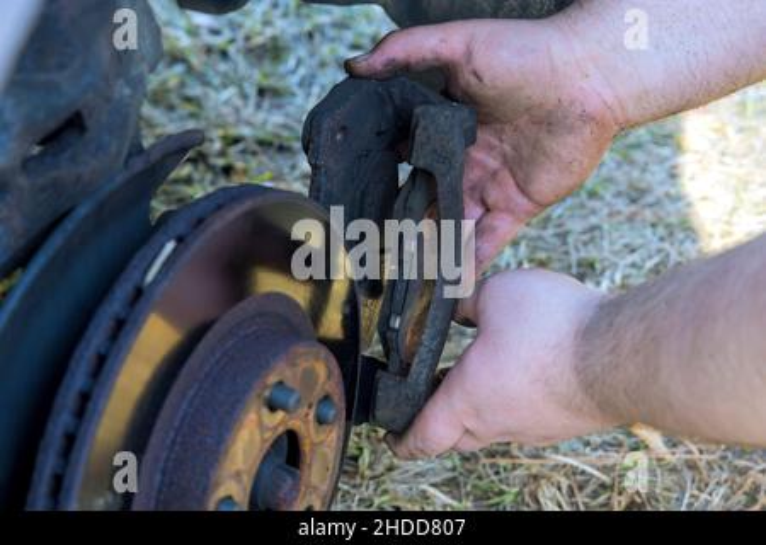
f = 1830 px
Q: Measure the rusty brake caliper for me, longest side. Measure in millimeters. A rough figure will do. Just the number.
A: 233
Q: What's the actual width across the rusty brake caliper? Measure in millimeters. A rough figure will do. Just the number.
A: 98
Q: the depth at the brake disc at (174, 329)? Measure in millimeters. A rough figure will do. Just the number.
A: 1021
